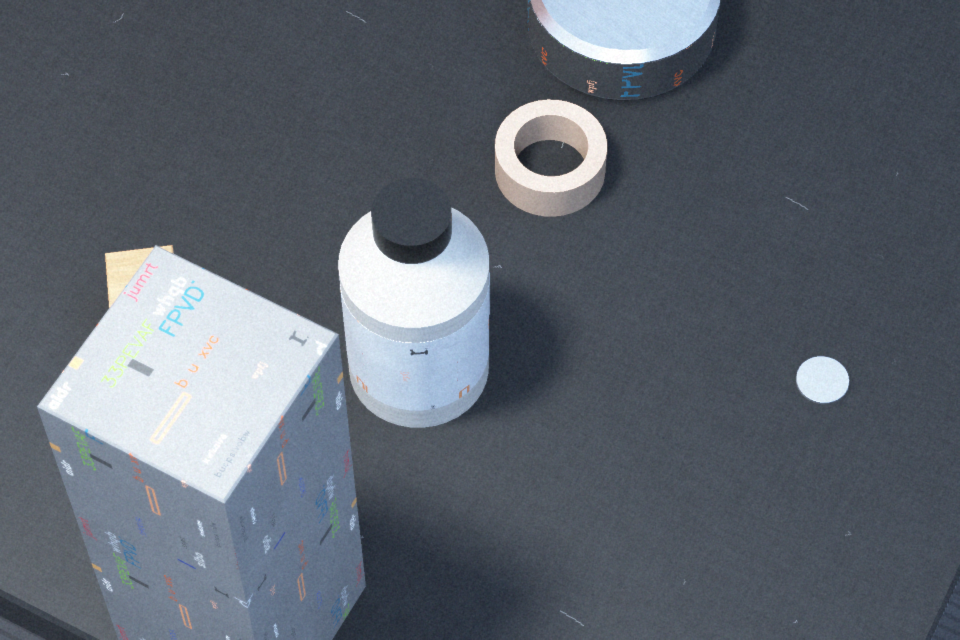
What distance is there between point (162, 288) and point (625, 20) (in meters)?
0.332

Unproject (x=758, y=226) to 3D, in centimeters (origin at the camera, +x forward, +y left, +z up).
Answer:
(100.6, -12.0, 4.0)

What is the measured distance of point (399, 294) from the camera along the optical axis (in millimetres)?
882

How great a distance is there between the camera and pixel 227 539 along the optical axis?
745 millimetres

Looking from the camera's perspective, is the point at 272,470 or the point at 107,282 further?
the point at 107,282

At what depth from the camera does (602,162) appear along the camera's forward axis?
1.000 m

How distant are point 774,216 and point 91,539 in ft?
1.138

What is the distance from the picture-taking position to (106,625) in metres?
0.914

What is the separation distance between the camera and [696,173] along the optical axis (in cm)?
102.0

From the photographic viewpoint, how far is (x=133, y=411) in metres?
0.735

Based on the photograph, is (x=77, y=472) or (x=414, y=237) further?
(x=414, y=237)

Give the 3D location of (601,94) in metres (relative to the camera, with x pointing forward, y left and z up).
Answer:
(1.033, -0.054, 0.099)

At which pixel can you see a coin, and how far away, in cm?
[822, 380], 96.6 cm

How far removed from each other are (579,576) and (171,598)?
17.8 centimetres

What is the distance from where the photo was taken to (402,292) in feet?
2.891

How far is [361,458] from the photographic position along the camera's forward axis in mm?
951

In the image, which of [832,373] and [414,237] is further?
[832,373]

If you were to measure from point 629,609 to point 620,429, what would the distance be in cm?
7.9

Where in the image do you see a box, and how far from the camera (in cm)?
(210, 462), 72.6 cm
